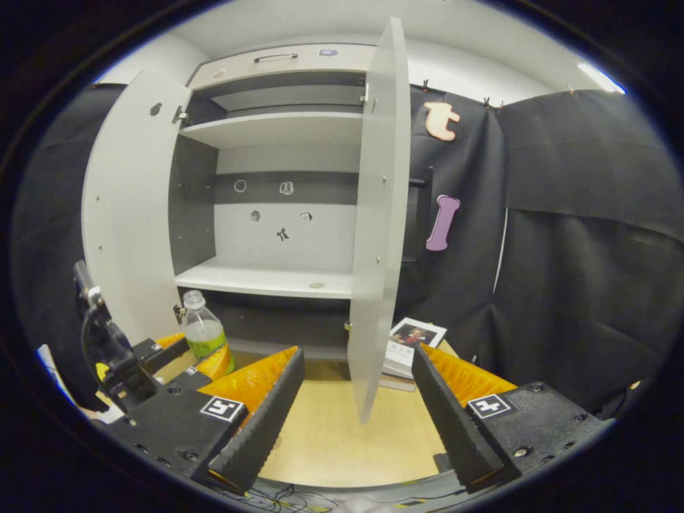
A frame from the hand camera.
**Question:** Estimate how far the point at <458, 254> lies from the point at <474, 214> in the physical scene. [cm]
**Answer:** approximately 23.2 centimetres

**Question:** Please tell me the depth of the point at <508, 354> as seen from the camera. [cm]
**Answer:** approximately 80.1 centimetres

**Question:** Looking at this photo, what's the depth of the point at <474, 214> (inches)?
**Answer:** approximately 37.1 inches

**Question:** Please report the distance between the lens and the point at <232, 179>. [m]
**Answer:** approximately 0.652 metres

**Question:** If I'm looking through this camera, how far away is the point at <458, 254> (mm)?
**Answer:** approximately 996 millimetres

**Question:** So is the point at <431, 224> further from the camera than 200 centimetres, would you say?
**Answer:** no

